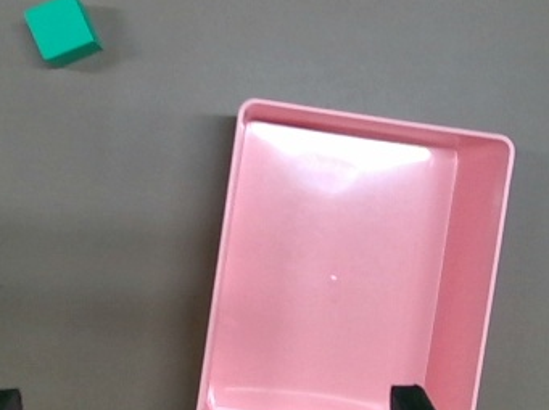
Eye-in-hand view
- Set the gripper width for the green cube at pixel column 60, row 26: how wide is it? In millimeters, please. Answer in JSON.
- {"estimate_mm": 51}
- Estimate depth: the pink tray at pixel column 364, row 219. In millimeters, please. Answer in JSON.
- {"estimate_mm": 627}
- How far is the pink tray at pixel column 364, row 219 from the green cube at pixel column 60, row 26? In millimeters, please. Answer in JSON.
- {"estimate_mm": 344}
